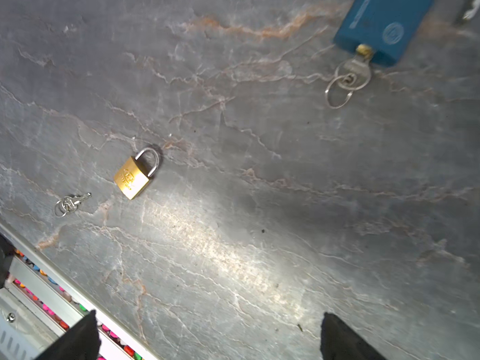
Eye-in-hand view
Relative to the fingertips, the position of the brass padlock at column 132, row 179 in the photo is higher.
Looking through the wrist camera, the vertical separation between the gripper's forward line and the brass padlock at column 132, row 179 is 15 millimetres up.
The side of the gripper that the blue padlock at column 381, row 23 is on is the right.
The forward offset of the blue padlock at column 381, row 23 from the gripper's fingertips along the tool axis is 94 millimetres.
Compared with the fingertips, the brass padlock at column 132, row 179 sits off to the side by 60 millimetres left.
